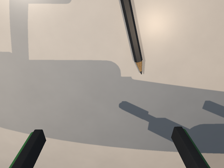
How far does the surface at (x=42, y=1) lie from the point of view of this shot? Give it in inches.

6.2

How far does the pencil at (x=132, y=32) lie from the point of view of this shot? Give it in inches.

6.5

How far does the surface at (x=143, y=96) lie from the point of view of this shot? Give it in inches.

8.6

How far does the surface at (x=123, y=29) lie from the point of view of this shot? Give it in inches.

6.8

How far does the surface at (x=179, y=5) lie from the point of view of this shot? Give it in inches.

6.2

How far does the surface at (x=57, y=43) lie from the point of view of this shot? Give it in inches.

7.1

